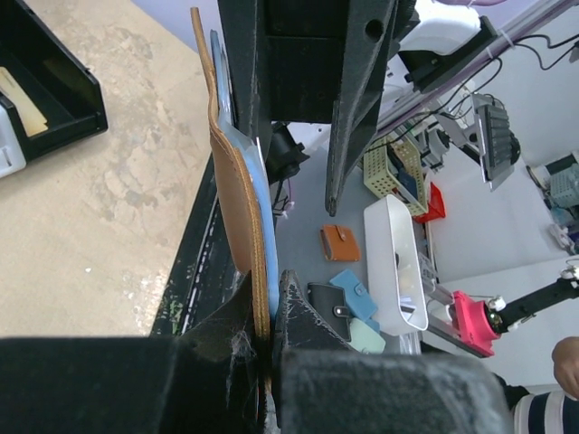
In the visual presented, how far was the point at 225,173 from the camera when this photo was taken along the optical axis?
4.46 inches

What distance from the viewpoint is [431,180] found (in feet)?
11.149

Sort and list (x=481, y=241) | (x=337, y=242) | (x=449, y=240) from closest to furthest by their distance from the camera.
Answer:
(x=337, y=242)
(x=481, y=241)
(x=449, y=240)

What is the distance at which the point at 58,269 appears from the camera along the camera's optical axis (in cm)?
39.8

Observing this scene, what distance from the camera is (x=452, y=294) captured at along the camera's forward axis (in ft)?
3.388

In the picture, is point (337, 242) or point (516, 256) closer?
point (337, 242)

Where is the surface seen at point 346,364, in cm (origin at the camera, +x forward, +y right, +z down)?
(3.2, 0.5, 1.3)

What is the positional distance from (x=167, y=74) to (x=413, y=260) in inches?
26.36

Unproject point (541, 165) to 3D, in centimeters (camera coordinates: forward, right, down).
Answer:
(284.5, 202.3, -44.3)

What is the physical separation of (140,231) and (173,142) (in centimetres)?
18.4

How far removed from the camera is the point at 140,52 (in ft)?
2.073

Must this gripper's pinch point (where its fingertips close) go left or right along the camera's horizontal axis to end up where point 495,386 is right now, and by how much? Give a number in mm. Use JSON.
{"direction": "right", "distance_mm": 26}

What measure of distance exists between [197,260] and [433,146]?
3.994 ft

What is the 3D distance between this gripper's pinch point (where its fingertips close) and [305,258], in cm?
54.8

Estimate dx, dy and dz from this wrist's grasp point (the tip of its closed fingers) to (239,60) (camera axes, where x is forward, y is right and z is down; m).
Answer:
(0.007, -0.016, -0.096)

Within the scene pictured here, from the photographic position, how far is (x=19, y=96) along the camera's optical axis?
1.455 ft

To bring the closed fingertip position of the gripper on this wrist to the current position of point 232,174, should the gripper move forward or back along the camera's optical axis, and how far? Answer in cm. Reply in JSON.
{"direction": "back", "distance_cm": 3.9}

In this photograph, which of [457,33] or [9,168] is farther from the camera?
[457,33]

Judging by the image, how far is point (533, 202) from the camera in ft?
8.492

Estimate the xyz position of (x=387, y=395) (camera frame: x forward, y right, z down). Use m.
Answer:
(0.030, 0.008, 0.015)

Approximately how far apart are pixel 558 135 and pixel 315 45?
10.637 ft

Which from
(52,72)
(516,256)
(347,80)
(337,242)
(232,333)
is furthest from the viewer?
(516,256)

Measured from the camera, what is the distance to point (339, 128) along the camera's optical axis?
0.500ft

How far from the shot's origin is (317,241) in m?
0.743

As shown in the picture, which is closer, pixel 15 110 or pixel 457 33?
pixel 15 110

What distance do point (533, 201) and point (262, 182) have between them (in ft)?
10.072

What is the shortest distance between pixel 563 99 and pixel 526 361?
5.906ft
